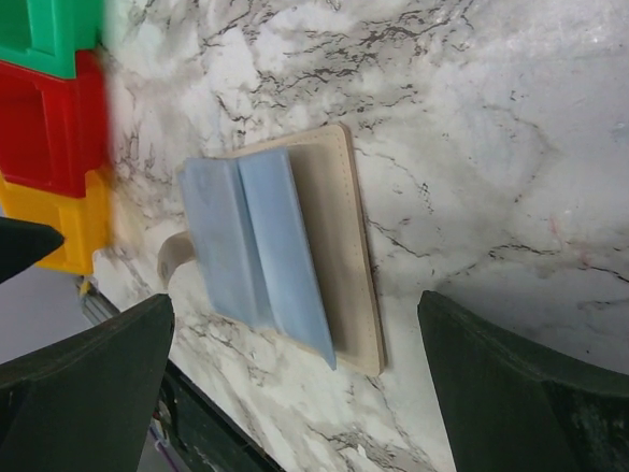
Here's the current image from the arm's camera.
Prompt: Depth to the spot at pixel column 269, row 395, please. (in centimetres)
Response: 27.2 centimetres

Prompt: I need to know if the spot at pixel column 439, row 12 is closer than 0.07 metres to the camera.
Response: No

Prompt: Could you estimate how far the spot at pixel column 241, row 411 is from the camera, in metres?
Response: 0.316 metres

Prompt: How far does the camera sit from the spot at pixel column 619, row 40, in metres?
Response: 0.092 metres

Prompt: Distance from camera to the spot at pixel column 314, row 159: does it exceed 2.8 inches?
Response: Yes

